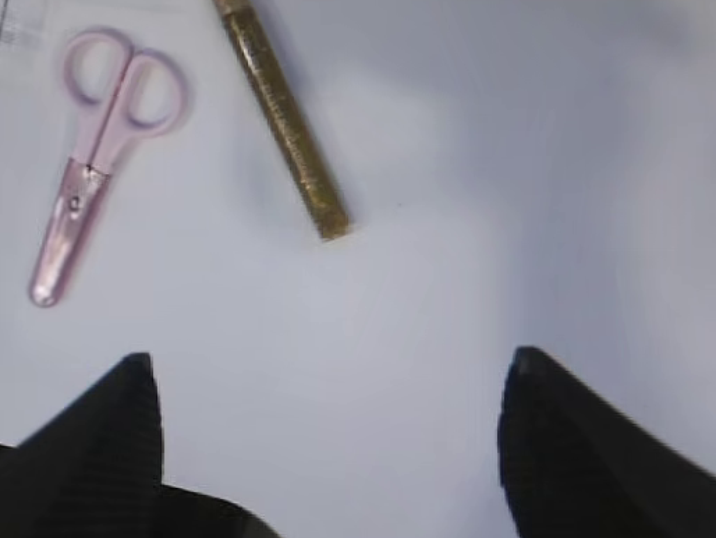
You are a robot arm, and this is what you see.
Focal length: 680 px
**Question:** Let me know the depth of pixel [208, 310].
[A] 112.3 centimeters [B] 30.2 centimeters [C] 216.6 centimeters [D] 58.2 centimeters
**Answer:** B

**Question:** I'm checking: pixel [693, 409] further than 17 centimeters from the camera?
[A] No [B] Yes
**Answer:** B

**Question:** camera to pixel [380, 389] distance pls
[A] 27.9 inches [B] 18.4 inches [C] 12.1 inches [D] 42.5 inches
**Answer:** C

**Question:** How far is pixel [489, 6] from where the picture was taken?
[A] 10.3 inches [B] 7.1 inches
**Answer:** A

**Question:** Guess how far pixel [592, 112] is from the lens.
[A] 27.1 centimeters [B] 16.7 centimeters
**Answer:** A

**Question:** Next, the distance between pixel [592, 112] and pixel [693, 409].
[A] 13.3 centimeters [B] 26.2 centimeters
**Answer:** A

